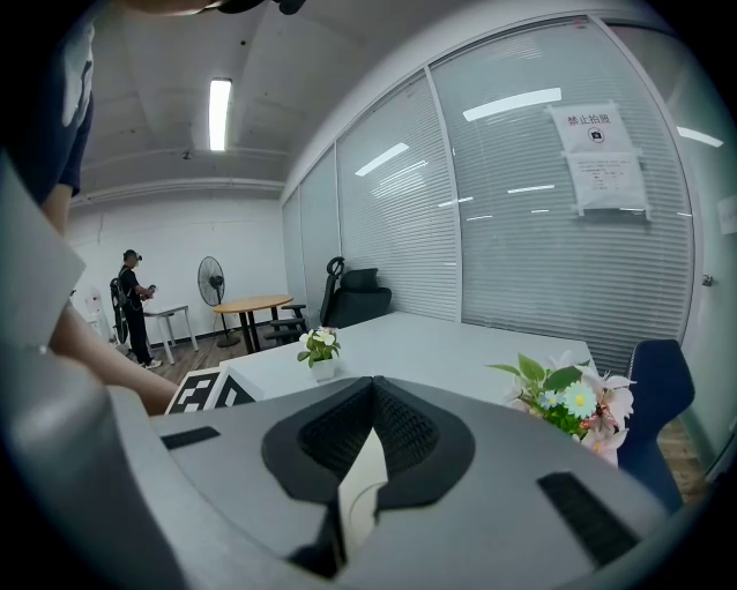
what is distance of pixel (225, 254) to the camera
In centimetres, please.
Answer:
266.1 centimetres
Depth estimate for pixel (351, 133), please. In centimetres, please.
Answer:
123.7 centimetres
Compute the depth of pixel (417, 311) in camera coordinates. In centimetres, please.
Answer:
101.4 centimetres
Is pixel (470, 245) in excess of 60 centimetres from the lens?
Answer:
yes
